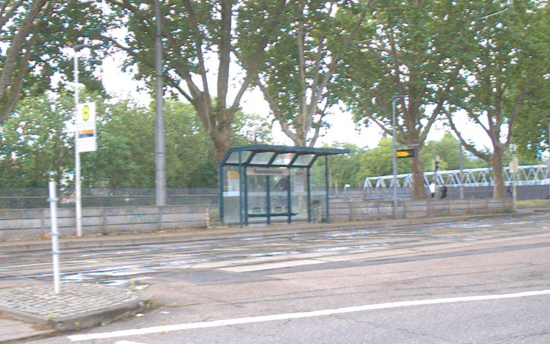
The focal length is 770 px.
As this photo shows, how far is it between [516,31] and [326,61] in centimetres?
1012

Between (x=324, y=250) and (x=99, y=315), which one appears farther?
(x=324, y=250)

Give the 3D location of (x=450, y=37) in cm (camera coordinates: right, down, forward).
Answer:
(994, -729, 4456)

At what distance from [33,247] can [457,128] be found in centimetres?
4290

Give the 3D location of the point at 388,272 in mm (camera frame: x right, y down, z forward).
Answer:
(1777, 1500, 12171)

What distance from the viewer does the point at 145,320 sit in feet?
26.0

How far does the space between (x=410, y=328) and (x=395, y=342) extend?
0.71 metres

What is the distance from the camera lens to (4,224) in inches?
780

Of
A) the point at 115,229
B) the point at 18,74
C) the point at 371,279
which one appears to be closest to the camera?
the point at 371,279

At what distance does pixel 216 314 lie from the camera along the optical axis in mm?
8351

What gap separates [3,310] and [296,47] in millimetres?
31658

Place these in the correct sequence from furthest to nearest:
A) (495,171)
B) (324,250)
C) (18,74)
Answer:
1. (495,171)
2. (18,74)
3. (324,250)

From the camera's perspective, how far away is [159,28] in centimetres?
3048

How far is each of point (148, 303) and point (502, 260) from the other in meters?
7.59

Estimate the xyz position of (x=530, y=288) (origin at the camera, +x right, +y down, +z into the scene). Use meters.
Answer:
(3.52, 1.53, 10.79)

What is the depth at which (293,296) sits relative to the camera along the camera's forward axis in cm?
965

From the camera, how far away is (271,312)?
8502mm

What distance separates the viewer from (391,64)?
49.3 meters

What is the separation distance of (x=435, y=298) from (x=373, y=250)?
5.58 m

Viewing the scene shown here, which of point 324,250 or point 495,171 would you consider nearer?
point 324,250

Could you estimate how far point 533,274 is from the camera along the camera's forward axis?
477 inches

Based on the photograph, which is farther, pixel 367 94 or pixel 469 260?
pixel 367 94

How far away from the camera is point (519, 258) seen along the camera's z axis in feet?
46.7
